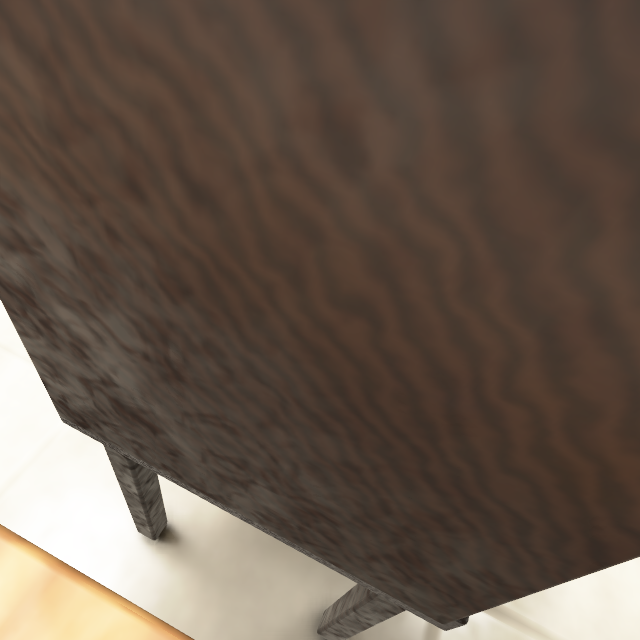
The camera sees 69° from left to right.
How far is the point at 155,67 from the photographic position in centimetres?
14.6

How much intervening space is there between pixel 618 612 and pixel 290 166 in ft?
3.733

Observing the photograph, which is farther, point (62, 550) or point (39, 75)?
point (62, 550)

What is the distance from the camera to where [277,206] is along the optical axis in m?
0.163

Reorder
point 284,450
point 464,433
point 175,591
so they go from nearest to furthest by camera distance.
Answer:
point 464,433
point 284,450
point 175,591

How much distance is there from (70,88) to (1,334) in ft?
3.526

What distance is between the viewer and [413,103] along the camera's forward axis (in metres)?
0.121

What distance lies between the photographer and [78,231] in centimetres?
22.3

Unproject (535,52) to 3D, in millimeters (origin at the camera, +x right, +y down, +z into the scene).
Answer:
(48, -60, 103)

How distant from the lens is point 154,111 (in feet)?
0.516

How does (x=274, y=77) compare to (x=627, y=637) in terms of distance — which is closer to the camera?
(x=274, y=77)

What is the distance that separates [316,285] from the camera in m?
0.181

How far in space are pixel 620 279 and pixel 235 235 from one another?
0.130 metres

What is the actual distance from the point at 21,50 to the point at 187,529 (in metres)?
0.852

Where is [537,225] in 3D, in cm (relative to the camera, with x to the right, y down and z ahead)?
(6.1, -2.6, 12.9)

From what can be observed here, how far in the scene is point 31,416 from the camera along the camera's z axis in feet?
3.057

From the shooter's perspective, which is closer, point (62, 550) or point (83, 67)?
point (83, 67)

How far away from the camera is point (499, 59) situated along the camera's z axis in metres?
0.107

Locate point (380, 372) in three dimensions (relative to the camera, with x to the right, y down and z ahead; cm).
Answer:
(2.6, 2.3, 20.1)

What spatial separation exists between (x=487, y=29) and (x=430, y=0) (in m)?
0.014

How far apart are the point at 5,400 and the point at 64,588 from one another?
944mm

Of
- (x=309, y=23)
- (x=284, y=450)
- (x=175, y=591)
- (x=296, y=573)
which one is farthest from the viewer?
(x=296, y=573)

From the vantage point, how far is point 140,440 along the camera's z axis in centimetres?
39.3
